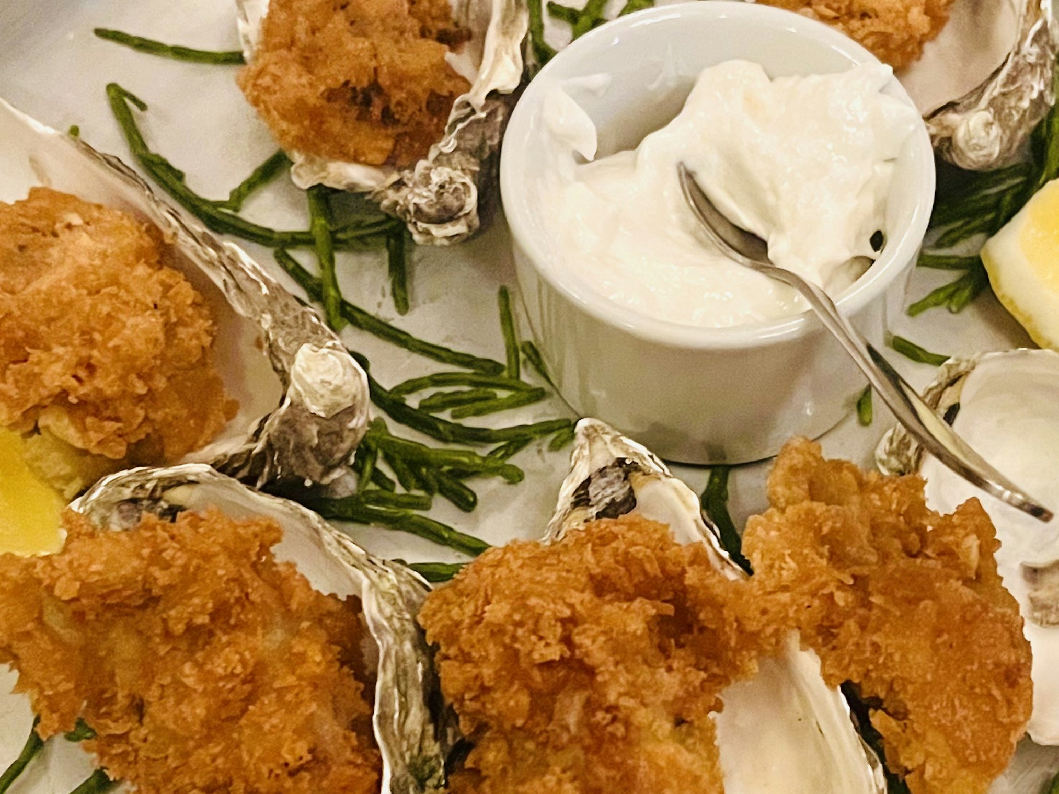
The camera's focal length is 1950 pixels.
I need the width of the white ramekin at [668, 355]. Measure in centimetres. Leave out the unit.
7.1
